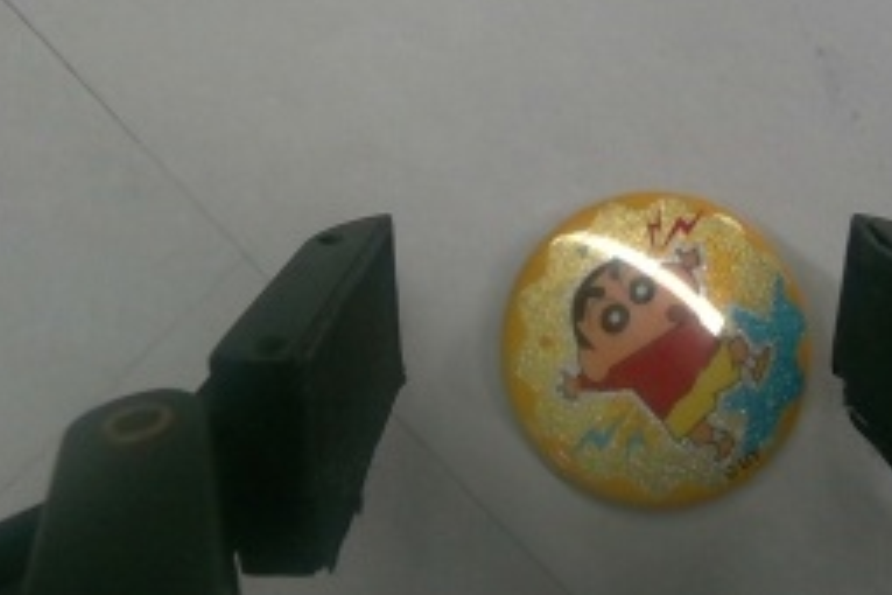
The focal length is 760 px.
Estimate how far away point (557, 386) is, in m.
0.106
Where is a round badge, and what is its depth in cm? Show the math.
Location: (652, 341)
Edge pixels: (655, 194), (655, 505)
Size in the image = 505 - 194 = 311 px
Actual size ≈ 4.3 cm
Depth = focal length * actual size / size in the image = 760 * 4.3 / 311 = 10.5 cm
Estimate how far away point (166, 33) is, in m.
0.129
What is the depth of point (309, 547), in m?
0.067
